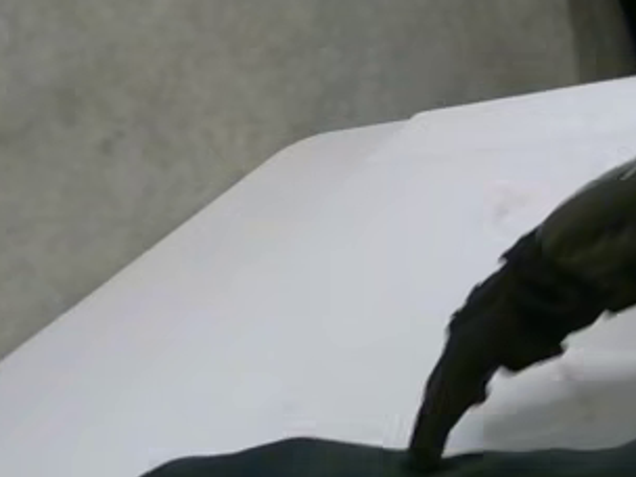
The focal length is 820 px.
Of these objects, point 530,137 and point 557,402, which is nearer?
point 557,402

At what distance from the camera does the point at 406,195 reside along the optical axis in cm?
67.1

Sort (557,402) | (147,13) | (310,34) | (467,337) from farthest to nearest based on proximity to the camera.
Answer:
1. (310,34)
2. (147,13)
3. (557,402)
4. (467,337)

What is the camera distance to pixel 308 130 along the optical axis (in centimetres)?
100.9

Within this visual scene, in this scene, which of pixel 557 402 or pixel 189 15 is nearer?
pixel 557 402

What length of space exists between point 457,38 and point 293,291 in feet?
2.64

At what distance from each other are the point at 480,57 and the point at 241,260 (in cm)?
78.4

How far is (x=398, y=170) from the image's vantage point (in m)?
0.73

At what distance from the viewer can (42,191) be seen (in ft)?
2.47

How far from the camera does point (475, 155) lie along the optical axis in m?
0.69

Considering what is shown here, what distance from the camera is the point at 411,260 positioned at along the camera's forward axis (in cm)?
56.0

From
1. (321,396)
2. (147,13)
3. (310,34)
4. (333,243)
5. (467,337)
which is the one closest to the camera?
(467,337)

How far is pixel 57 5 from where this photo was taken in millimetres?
764

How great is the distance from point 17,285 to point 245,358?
292 millimetres

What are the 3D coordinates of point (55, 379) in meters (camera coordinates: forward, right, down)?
(0.628, -0.186, 0.099)

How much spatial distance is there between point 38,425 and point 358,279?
22.7cm

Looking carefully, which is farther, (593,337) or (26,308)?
(26,308)

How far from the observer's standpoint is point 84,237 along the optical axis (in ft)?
2.56

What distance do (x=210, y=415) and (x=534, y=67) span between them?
1.16 metres

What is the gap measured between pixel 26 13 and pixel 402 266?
1.387 ft

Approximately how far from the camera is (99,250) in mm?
791

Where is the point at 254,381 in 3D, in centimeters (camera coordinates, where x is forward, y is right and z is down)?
(50.2, -3.6, 8.3)

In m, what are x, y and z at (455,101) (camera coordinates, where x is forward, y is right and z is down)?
(1.267, 0.216, -0.216)
